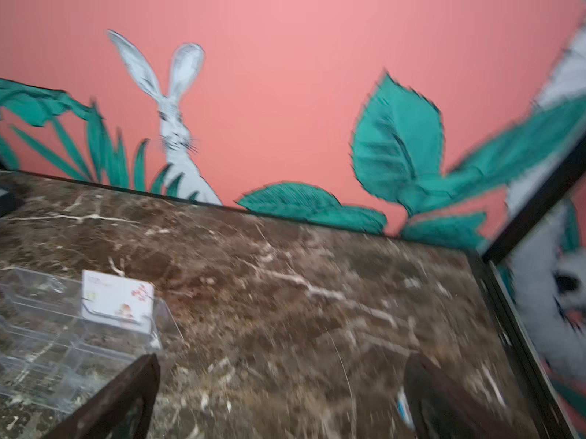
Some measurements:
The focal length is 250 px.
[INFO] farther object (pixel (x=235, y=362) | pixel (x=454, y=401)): pixel (x=235, y=362)
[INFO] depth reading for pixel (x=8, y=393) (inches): 11
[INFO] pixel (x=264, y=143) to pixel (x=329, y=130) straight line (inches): 5
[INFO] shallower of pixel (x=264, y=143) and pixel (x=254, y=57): pixel (x=254, y=57)
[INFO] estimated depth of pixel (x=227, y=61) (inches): 16
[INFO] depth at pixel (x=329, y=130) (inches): 18
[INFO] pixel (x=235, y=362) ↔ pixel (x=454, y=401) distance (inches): 12
